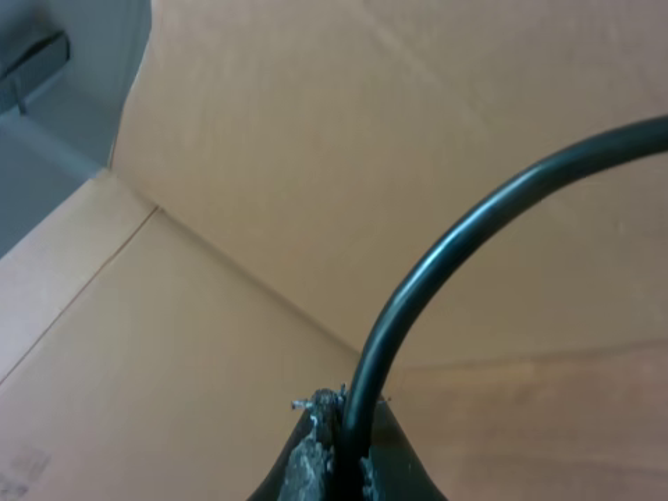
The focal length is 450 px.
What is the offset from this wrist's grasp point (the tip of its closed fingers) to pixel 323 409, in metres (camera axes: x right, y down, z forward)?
(-0.007, -0.006, -0.015)

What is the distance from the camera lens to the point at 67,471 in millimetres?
839

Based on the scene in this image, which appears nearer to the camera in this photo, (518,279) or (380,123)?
(380,123)

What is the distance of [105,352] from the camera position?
3.036ft

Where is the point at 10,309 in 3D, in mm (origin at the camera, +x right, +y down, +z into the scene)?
(-605, 111, 875)

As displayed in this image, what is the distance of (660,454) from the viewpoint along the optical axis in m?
0.507

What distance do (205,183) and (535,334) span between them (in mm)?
616

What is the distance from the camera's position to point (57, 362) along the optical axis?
2.902 feet

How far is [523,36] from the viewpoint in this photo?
0.373 metres

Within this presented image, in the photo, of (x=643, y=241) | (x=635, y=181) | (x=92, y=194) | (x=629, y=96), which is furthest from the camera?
(x=92, y=194)

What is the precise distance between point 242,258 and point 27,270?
16.14 inches

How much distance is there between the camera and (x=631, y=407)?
22.31 inches

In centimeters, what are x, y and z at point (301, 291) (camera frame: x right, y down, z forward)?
(-6.9, 8.9, 98.4)

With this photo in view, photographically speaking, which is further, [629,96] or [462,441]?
[462,441]

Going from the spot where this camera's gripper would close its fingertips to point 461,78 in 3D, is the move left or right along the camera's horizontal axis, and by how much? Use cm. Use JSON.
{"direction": "right", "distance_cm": 11.8}

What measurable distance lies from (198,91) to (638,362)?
712 mm

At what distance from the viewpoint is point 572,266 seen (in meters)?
0.546

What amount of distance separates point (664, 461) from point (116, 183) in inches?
43.27

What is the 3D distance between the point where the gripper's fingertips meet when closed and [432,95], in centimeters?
42.3

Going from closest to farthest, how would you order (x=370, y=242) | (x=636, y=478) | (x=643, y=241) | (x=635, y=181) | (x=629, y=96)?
(x=629, y=96) → (x=635, y=181) → (x=643, y=241) → (x=636, y=478) → (x=370, y=242)

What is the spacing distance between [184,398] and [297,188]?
547 mm

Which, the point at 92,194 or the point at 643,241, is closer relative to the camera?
the point at 643,241

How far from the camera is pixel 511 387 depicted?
0.756 m

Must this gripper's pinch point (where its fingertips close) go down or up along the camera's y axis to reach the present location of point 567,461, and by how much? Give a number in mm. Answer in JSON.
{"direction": "down", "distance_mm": 254}

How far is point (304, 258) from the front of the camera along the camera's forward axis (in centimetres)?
86.5

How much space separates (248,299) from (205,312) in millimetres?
103

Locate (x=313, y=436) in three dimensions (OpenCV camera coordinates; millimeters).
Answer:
(-3, 29, 71)
